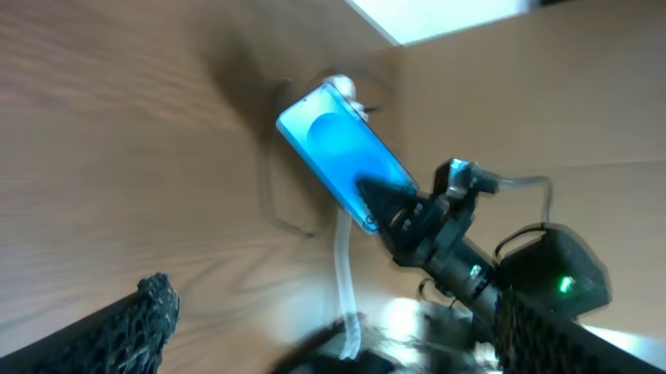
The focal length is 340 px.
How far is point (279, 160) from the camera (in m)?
0.566
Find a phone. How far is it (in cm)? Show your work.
Position in the image: (323, 126)
Edge pixels: (321, 178), (373, 134)
Size in pixels = √((373 - 321)² + (178 - 134)²) = 68 px
Actual size ≈ 7.2 cm
Distance from the camera = focal length × actual size / size in pixels = 340 × 7.2 / 68 = 36.0 cm
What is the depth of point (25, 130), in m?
0.286
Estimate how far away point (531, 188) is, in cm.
88.4
